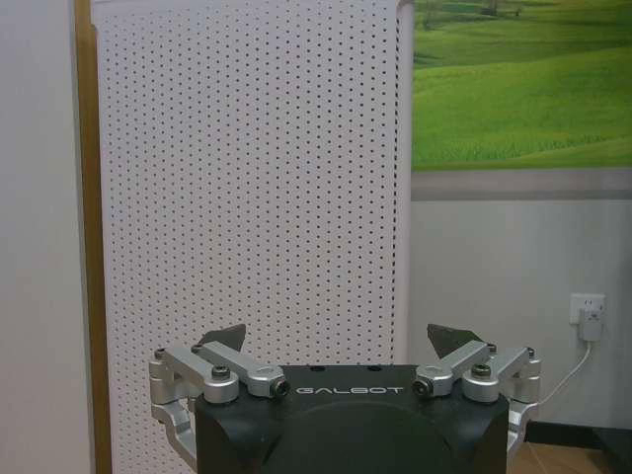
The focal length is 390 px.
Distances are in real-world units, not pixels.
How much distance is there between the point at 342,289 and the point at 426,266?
1.842 feet

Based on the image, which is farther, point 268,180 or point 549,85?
point 549,85

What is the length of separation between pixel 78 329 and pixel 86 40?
1.845 feet

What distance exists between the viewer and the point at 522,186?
105.0cm

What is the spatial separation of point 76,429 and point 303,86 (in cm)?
79.5

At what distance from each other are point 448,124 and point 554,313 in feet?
1.952

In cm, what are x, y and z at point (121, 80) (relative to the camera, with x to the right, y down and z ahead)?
(-33.4, -28.0, 66.1)

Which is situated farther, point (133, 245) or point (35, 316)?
point (35, 316)

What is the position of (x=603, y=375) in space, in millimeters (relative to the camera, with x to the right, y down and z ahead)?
(780, 360, 1051)

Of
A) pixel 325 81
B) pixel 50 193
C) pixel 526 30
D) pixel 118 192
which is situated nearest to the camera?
pixel 325 81

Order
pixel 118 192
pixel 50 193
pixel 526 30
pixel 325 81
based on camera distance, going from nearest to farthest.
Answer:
1. pixel 325 81
2. pixel 118 192
3. pixel 50 193
4. pixel 526 30

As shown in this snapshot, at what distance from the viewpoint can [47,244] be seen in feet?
2.481

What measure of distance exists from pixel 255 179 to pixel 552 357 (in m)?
0.969

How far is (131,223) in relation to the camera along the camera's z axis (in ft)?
2.229

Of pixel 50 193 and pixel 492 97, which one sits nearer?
pixel 50 193

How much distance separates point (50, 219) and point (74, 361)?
0.933ft

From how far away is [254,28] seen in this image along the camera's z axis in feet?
2.022

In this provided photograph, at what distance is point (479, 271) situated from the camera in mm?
1090

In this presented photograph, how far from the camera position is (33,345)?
0.781 metres

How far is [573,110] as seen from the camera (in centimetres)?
101.1

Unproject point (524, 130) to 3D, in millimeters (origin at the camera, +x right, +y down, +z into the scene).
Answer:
(557, -303, 1037)

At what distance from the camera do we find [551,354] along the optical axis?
1.072m

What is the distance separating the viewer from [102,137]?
2.231 ft
